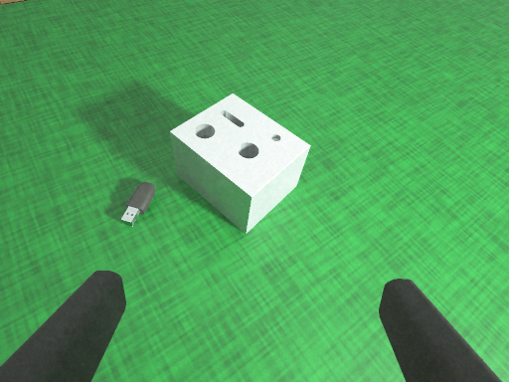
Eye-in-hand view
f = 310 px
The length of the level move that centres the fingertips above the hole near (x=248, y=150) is 12cm.
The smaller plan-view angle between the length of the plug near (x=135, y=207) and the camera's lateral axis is 76°.
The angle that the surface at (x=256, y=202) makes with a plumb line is 0°.
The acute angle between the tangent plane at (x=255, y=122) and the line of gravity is 90°.
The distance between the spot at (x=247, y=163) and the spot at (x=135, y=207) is 9cm.
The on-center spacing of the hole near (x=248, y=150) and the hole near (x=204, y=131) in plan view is 4cm.
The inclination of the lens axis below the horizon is 55°.
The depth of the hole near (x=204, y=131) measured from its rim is 1cm.
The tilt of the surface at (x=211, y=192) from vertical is 0°.
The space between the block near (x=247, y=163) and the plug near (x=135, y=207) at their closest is 2cm.
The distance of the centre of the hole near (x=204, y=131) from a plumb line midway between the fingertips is 14cm.
